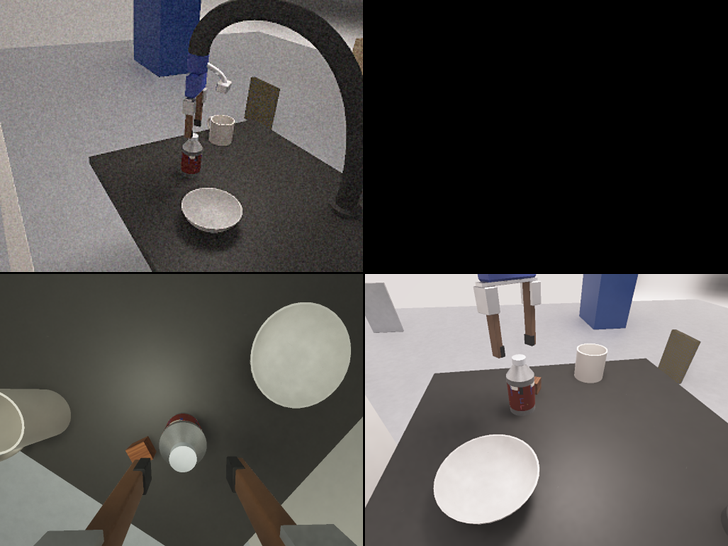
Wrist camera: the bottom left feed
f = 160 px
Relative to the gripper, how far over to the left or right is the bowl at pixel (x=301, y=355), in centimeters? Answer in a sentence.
The lateral offset of the bowl at pixel (x=301, y=355) from the gripper fingertips is 21.1 cm right.

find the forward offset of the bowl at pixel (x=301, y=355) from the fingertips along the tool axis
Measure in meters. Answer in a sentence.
The fingertips would draw even with the bowl at pixel (x=301, y=355) after a forward move of 0.158 m.

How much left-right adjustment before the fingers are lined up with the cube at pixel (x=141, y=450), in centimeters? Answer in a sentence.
The side offset from the fingertips to the cube at pixel (x=141, y=450) works out to 8.0 cm left.

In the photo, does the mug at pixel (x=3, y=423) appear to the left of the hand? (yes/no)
yes

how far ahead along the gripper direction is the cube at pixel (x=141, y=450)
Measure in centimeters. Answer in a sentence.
Depth-wise, along the approach, the cube at pixel (x=141, y=450) lies in front of the fingers by 11.9 cm.

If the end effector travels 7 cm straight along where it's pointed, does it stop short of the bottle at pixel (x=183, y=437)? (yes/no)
no

